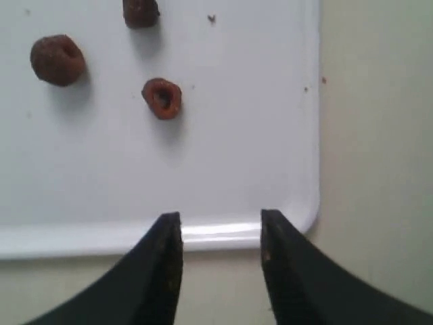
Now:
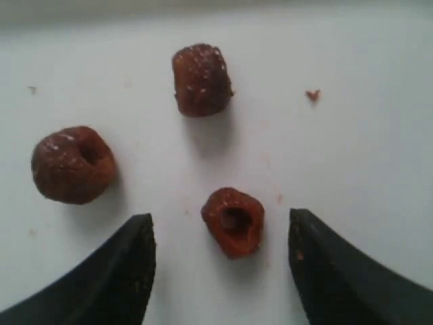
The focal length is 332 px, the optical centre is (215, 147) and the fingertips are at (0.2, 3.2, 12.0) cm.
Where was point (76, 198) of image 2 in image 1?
[60, 81]
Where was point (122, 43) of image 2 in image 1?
out of view
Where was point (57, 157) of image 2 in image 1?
[48, 51]
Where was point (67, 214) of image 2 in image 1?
[52, 95]
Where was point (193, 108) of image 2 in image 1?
[133, 21]
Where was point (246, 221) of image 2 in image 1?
[169, 97]
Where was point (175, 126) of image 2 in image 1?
[124, 36]
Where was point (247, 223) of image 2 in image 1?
[170, 98]
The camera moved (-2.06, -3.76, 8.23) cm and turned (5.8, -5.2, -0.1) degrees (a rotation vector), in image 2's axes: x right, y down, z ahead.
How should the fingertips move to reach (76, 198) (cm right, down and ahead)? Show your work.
In image 1: (60, 81)
Lens distortion: small
With the camera's turn undone = (60, 81) rotated by (-5.8, 5.2, 0.1) degrees = (97, 117)
Parallax in y = 117 − 198 = -81 px
Pixels from centre = 117 − 147 = -30 px
Depth = (focal length × move down − pixels from centre × move ahead) ÷ parallax = (332 × (-3.76) − (-30) × 8.23) ÷ (-81) = (-1248.32 − (-246.9)) ÷ (-81) = -1001.42 ÷ (-81) = 12.4 cm
Right of the camera = (x − centre x) × depth ÷ focal length = (76 − 215) × 12.4 ÷ 332 = -5.2 cm
Down from the camera = (y − centre y) × depth ÷ focal length = (198 − 147) × 12.4 ÷ 332 = 1.9 cm
From the fingertips = (right, down, depth) − fingertips = (-5.2, 1.9, 12.4) − (0.2, 3.2, 12.0) = (-5.4, -1.3, 0.4) cm
Would the fingertips close on that exact spot? no
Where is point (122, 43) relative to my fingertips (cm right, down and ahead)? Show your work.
In image 1: out of view, so can't triangulate
Depth ≈ 13.1 cm
Right of the camera = (x − centre x) × depth ÷ focal length = (122 − 215) × 13.1 ÷ 332 = -3.7 cm
Down from the camera = (y − centre y) × depth ÷ focal length = (43 − 147) × 13.1 ÷ 332 = -4.1 cm
From the fingertips = (right, down, depth) − fingertips = (-3.7, -4.1, 13.1) − (0.2, 3.2, 12.0) = (-3.9, -7.3, 1.1) cm
Would the fingertips close on that exact spot? no
